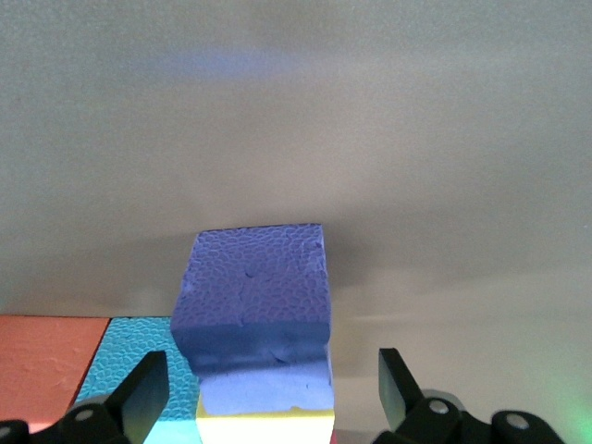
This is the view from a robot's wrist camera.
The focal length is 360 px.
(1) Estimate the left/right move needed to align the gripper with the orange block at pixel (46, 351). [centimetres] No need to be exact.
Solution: 12cm to the left.
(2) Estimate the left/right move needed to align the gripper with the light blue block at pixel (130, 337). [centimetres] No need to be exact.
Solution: 8cm to the left.
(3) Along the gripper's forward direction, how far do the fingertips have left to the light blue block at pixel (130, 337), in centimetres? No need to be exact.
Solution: Approximately 3cm.
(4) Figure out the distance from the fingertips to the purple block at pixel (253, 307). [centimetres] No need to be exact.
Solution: Around 5cm, I'd say.
